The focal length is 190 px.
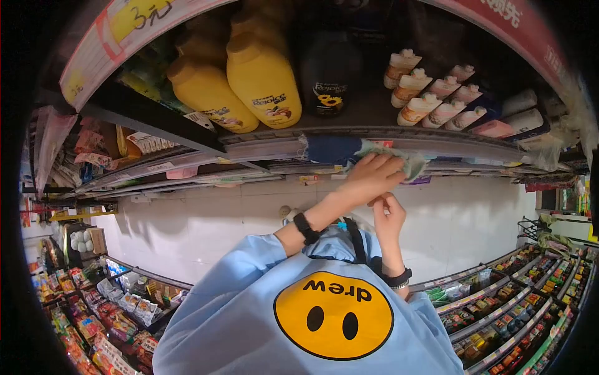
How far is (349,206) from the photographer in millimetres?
350

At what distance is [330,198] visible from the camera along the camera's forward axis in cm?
35.4

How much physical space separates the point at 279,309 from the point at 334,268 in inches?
5.81

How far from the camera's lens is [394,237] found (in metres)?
0.346

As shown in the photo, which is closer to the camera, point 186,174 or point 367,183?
point 367,183

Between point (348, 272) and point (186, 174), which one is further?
point (186, 174)

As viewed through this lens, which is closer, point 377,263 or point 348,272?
point 348,272

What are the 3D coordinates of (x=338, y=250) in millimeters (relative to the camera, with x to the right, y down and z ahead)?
(62, 134, 437)

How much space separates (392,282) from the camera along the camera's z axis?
0.340m

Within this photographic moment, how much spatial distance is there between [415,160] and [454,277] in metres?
1.634

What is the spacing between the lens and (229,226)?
1.452 m

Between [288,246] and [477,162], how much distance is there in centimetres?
73.8

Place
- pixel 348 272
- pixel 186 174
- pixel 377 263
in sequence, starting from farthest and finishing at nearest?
pixel 186 174, pixel 377 263, pixel 348 272

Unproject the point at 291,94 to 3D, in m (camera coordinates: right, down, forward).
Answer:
(-0.027, -0.126, 0.220)

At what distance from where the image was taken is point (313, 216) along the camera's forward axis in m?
0.355

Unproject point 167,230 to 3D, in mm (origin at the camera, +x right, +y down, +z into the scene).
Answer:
(-1444, 365, 1485)

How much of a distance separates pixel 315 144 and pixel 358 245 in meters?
0.289

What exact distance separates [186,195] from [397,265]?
1.628m

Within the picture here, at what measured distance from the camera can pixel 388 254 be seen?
0.349 meters

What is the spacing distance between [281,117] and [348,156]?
0.141m

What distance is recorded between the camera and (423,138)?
0.322 metres

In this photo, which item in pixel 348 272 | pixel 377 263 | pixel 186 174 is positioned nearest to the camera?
pixel 348 272

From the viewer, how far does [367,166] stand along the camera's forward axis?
0.319m
